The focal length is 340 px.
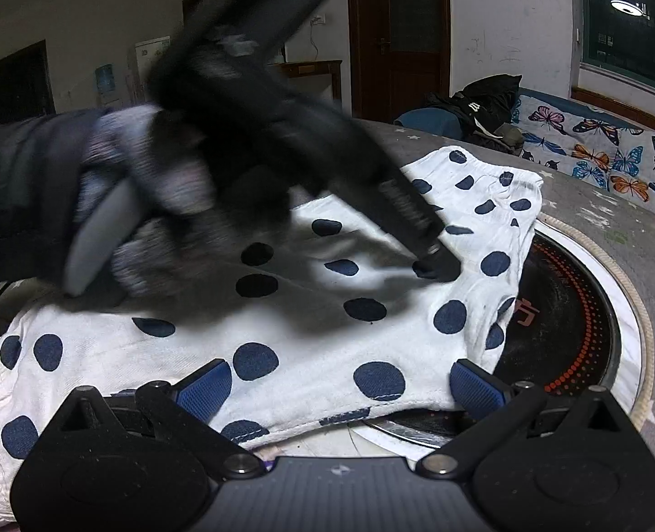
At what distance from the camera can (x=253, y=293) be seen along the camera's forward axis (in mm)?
182

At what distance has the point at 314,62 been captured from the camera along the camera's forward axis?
2184 millimetres

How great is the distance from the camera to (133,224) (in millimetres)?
124

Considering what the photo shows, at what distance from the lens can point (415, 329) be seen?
0.156 meters

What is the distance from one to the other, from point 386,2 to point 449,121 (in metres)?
1.516

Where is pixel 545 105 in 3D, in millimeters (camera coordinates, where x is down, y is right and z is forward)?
(-836, 1090, 1319)

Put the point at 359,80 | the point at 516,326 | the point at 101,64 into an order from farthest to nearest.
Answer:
the point at 101,64 → the point at 359,80 → the point at 516,326

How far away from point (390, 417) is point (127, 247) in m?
0.136

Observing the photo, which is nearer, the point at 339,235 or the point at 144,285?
the point at 144,285

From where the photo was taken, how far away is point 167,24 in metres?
3.341

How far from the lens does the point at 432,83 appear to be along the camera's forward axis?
76.28 inches

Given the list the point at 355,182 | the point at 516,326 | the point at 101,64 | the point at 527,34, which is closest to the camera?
the point at 355,182

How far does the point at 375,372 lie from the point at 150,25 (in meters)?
5.066

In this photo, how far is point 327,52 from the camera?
2.339 m

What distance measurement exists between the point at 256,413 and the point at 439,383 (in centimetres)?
7.8

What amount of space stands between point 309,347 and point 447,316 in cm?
7.1

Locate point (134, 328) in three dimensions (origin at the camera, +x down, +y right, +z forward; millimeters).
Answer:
(30, -97, 148)

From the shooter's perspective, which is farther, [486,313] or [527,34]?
[527,34]

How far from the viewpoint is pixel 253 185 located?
0.445ft

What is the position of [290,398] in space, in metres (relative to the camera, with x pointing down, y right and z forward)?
(0.055, -0.016, 0.132)

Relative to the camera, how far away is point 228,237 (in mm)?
133

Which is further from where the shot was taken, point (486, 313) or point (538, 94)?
point (538, 94)

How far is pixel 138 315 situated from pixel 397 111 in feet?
8.113
